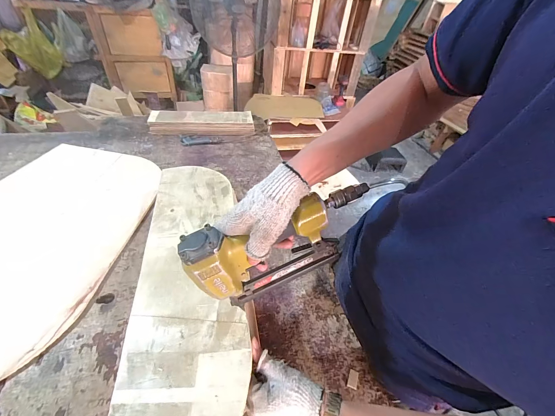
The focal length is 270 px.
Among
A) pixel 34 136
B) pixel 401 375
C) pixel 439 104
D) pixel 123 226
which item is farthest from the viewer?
pixel 34 136

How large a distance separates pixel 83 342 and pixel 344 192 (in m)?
0.533

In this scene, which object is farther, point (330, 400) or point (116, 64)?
point (116, 64)

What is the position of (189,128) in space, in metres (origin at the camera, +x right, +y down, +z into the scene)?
(-0.330, -0.301, 0.999)

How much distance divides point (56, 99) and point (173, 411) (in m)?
2.101

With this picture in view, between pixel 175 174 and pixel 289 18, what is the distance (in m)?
1.829

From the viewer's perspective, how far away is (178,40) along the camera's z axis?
2.200 m

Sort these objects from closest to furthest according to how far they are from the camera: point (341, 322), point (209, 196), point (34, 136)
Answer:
point (341, 322)
point (209, 196)
point (34, 136)

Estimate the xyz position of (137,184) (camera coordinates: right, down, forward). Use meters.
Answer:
(-0.427, -0.072, 0.815)

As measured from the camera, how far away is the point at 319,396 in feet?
1.278

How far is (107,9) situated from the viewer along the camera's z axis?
203.8 centimetres

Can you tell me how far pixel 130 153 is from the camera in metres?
0.897

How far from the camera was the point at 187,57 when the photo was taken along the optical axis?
2.333m

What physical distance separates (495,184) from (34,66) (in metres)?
2.890

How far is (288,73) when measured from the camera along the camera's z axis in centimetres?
242.6

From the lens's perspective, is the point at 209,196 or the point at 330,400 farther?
the point at 209,196

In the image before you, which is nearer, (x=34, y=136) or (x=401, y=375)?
(x=401, y=375)

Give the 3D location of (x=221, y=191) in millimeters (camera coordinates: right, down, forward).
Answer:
(-137, -41, 658)

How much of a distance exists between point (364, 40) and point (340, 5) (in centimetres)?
37.2

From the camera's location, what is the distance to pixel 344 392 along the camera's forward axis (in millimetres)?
471

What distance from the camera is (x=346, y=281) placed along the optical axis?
1.631ft

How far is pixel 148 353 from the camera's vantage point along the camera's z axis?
416mm

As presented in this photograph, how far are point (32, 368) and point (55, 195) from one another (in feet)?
1.574
